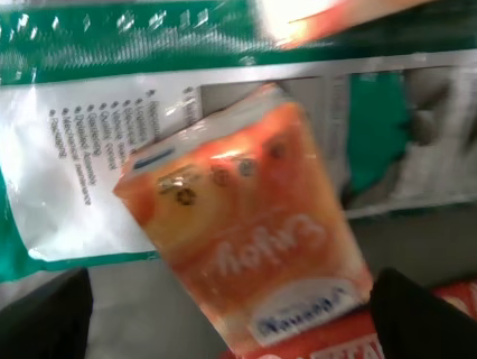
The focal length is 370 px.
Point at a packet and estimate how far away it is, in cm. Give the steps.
Position in the image: (224, 191)
Opposite edges: (172, 268), (330, 186)
Size in pixels = sqrt((330 - 172)^2 + (268 - 186)^2) = 178 px
Actual size ≈ 4.8 cm
Distance from the camera = focal length * actual size / size in pixels = 370 * 4.8 / 178 = 10.0 cm
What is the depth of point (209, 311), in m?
0.107
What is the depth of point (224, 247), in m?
0.099
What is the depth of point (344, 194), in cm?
13.3
